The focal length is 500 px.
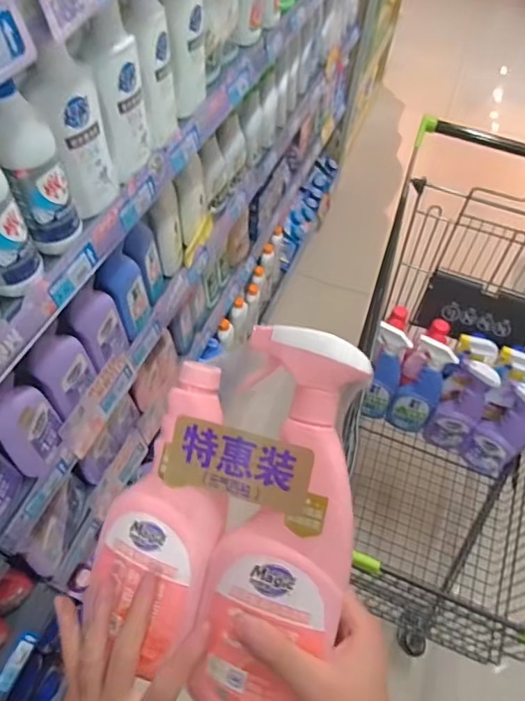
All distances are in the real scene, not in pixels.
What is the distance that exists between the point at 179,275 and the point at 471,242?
0.660 meters

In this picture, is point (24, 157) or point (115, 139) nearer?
point (24, 157)

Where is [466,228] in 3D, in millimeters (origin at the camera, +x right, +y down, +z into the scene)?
(456, -271, 1106)

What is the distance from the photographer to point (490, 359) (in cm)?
109.4

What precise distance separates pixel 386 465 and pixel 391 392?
17.9 centimetres

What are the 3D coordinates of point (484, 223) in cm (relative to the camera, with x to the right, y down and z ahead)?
(48.9, -27.9, 108.8)

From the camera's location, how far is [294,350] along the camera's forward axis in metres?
0.336

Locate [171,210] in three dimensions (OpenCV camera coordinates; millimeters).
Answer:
(-189, -291, 1031)

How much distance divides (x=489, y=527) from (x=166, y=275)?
3.105ft

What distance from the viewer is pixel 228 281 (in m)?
1.503

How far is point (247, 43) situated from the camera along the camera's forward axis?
1060mm

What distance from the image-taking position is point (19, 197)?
60.0 centimetres

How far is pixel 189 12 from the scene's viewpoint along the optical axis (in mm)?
766

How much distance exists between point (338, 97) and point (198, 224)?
1.357 m

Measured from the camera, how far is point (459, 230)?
1115mm

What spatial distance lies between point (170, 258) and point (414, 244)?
0.565 metres

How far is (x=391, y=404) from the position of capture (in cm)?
122.3

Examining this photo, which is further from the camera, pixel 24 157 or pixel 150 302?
pixel 150 302

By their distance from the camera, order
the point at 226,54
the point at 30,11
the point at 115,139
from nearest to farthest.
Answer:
the point at 30,11
the point at 115,139
the point at 226,54

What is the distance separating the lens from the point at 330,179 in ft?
7.728

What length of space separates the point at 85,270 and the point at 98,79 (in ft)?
0.821

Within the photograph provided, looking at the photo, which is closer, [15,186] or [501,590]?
[15,186]

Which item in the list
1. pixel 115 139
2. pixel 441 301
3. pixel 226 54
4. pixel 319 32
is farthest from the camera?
pixel 319 32
